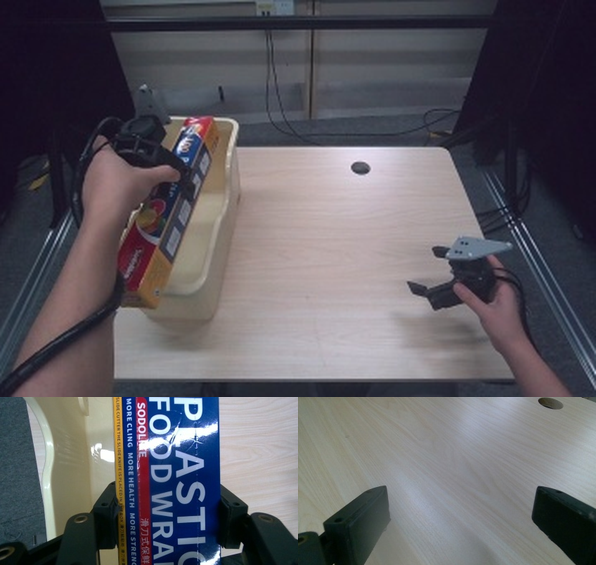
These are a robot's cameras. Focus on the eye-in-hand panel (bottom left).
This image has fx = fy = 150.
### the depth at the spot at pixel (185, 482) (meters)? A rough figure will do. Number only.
0.08

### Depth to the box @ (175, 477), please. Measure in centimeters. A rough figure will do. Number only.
8

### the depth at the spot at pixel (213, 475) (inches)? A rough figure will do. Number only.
3

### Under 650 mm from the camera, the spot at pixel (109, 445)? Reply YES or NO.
YES

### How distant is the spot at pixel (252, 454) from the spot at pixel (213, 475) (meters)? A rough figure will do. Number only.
0.38

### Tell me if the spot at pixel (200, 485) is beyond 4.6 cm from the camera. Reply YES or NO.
YES

